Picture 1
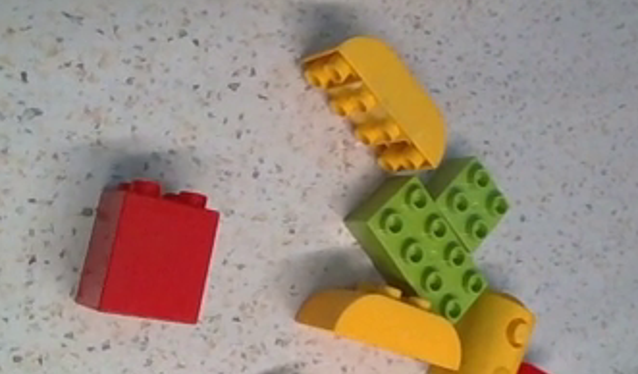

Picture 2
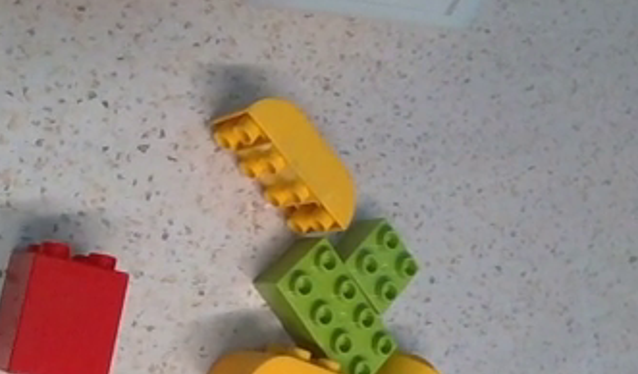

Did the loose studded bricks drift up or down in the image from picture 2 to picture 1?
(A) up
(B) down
(A)

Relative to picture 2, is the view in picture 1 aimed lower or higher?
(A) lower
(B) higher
(A)

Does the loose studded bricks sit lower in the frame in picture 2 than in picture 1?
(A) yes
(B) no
(A)

